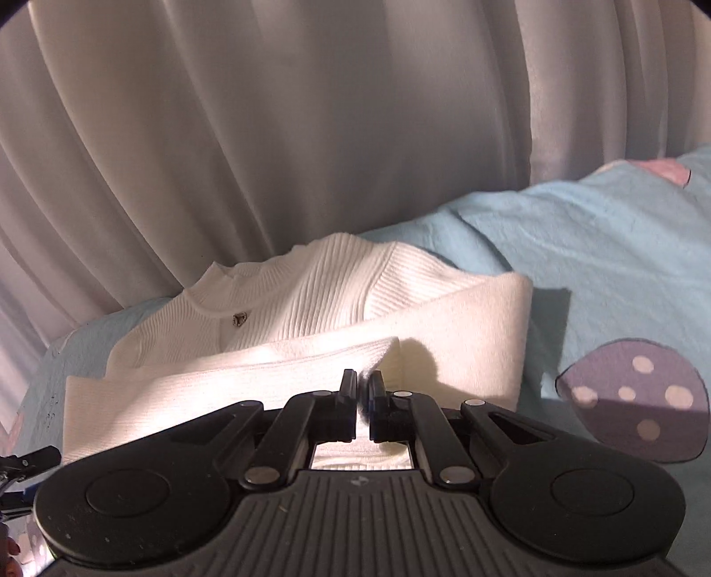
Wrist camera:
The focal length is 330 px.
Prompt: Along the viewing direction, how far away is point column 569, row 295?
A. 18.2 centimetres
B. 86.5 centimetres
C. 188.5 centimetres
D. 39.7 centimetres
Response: A. 18.2 centimetres

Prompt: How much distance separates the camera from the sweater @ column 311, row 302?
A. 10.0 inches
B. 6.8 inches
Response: A. 10.0 inches

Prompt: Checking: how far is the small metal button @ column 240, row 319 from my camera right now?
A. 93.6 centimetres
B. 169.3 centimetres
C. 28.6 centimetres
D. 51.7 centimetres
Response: C. 28.6 centimetres

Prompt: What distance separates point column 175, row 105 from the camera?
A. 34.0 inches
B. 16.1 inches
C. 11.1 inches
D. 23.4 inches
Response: C. 11.1 inches

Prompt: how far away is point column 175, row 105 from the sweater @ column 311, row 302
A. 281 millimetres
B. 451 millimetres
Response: A. 281 millimetres

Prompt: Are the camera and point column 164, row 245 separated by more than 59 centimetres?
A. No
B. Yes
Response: A. No

